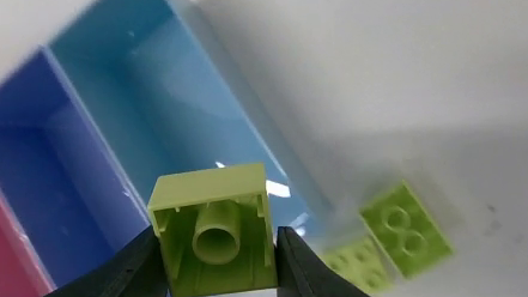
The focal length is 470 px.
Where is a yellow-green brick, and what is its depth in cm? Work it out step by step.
Location: (212, 224)
Edges: (204, 170), (219, 294)
Span in the image = √((219 − 204)² + (294 − 170)²) = 125 px
True span ≈ 3.6 cm
Distance = focal length × true span ÷ span in the image = 470 × 3.6 ÷ 125 = 13.5 cm
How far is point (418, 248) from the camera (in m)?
0.260
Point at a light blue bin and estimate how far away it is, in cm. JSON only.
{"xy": [170, 95], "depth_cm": 31.4}
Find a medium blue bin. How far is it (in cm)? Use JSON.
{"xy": [50, 155], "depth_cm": 33.6}
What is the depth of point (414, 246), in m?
0.260
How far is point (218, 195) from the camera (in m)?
0.126
